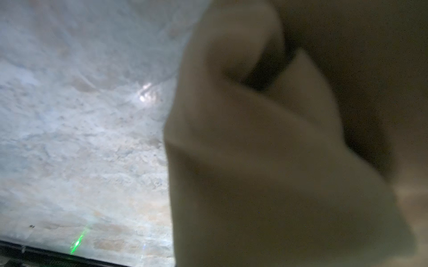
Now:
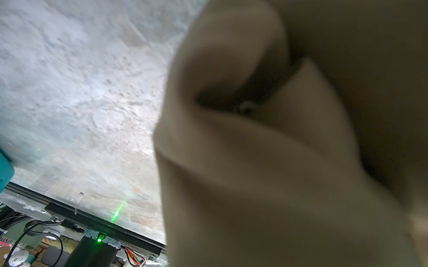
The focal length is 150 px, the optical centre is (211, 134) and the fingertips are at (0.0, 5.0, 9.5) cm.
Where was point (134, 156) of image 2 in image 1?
[93, 181]
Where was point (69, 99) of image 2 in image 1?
[18, 133]
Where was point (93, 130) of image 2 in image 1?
[47, 159]
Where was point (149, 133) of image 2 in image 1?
[106, 159]
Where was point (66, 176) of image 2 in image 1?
[12, 210]
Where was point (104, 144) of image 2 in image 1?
[60, 172]
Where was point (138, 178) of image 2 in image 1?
[99, 201]
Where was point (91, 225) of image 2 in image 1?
[45, 261]
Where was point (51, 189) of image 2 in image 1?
out of view
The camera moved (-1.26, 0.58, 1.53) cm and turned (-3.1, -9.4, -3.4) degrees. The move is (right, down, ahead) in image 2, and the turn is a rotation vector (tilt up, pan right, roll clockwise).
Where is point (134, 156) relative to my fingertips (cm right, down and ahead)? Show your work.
Same point in image 1: (93, 181)
Lens distortion: small
Corrected for the turn = (93, 181) rotated by (3.1, 9.4, 3.4) degrees = (128, 162)
Disparity in x = 128 - 134 = -6 px, too small to triangulate
Depth ≈ 9.5 cm
Right of the camera = (x - centre x) * depth / focal length = (134 - 211) * 9.5 / 150 = -4.9 cm
Down from the camera = (y - centre y) * depth / focal length = (156 - 134) * 9.5 / 150 = 1.4 cm
From the fingertips = (right, down, depth) - fingertips = (-4.9, 1.4, 9.5) - (0.0, 5.0, 9.5) = (-4.9, -3.6, 0.0) cm
Would closing now pinch that exact spot? no
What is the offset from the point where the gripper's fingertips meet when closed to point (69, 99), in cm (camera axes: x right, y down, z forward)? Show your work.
Same point in image 1: (18, 133)
Lens distortion: small, but non-square pixels can throw off triangulation
Depth ≈ 7.6 cm
Right of the camera = (x - centre x) * depth / focal length = (69 - 211) * 7.6 / 150 = -7.2 cm
Down from the camera = (y - centre y) * depth / focal length = (99 - 134) * 7.6 / 150 = -1.8 cm
From the fingertips = (right, down, depth) - fingertips = (-7.2, -1.8, 7.6) - (0.0, 5.0, 9.5) = (-7.2, -6.8, -1.9) cm
Would closing now pinch that exact spot? no
